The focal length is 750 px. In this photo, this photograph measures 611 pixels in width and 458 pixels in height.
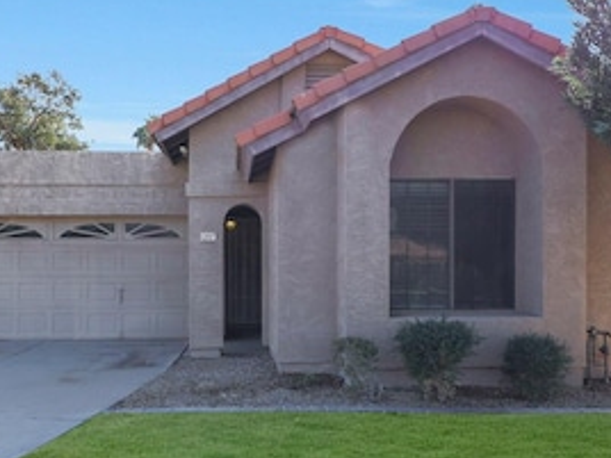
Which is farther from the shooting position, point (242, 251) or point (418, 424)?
point (242, 251)

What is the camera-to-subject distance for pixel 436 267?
9.99 meters

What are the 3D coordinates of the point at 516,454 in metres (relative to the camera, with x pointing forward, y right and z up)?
(6.37, 1.77, -1.92)

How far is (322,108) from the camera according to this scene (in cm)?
940

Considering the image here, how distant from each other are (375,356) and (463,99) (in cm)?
341

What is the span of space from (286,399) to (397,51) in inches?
172

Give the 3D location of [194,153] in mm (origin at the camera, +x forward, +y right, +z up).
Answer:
(13026, -1947, 1284)

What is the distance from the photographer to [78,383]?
386 inches

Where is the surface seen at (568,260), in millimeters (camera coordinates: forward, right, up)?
(9342, 3174, -412)

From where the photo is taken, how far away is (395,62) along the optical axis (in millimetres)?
9284

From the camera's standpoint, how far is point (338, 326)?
32.4 feet

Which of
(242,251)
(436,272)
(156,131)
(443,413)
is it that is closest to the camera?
(443,413)

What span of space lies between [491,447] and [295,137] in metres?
5.01

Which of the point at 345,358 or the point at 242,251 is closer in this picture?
the point at 345,358

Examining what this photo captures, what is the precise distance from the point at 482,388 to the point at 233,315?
25.2ft

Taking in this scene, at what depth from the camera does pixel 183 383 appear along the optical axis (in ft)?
32.1

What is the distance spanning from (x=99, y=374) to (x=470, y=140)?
20.1 ft

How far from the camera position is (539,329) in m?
9.30

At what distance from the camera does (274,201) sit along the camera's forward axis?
10.6 m

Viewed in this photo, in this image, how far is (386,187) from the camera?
30.6 feet

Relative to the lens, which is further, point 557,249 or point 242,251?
point 242,251

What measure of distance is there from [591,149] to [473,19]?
238 centimetres

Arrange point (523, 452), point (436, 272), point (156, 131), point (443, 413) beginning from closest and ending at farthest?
point (523, 452) < point (443, 413) < point (436, 272) < point (156, 131)
